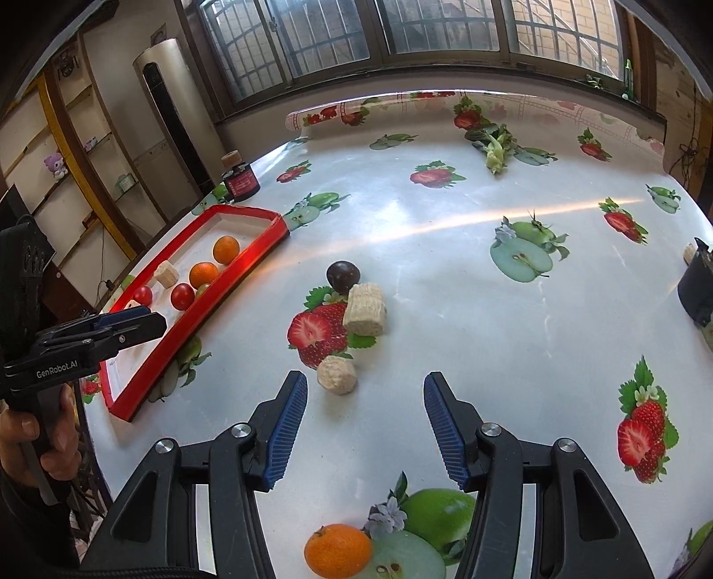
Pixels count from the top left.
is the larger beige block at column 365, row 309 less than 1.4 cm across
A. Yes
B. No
B. No
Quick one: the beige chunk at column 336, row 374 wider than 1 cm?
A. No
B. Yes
B. Yes
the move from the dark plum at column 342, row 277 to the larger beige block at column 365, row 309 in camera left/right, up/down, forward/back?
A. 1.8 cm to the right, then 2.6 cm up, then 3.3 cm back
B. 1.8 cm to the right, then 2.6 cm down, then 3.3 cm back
B. 1.8 cm to the right, then 2.6 cm down, then 3.3 cm back
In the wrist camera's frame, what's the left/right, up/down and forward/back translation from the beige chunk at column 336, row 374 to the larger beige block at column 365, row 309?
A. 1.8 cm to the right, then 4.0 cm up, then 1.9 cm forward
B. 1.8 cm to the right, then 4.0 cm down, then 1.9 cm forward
A. 1.8 cm to the right, then 4.0 cm up, then 1.9 cm forward
